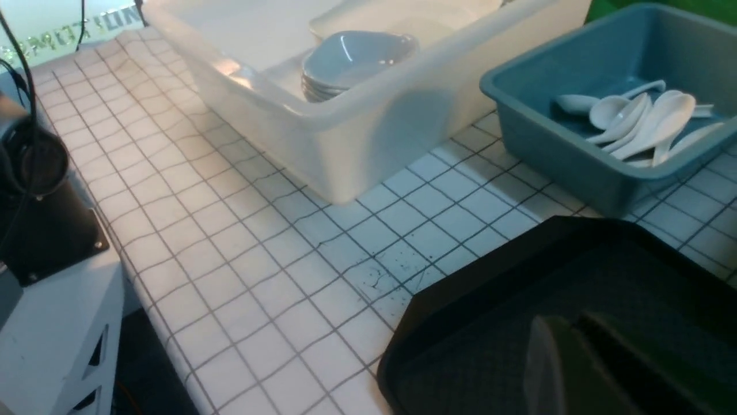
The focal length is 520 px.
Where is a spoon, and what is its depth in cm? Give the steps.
Location: (669, 116)
Edge pixels: (636, 153), (687, 94)
Size in the image = √((687 - 636)² + (153 - 94)²) = 78 px
Physical size ≈ 9.2 cm
Depth = focal length · physical size / size in the image = 520 · 9.2 / 78 = 61.3 cm
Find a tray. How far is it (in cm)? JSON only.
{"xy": [584, 264], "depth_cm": 50.5}
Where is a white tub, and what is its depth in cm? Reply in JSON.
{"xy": [346, 140], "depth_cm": 52.9}
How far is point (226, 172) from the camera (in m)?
0.677
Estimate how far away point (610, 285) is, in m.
0.483
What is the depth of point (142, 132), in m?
0.770
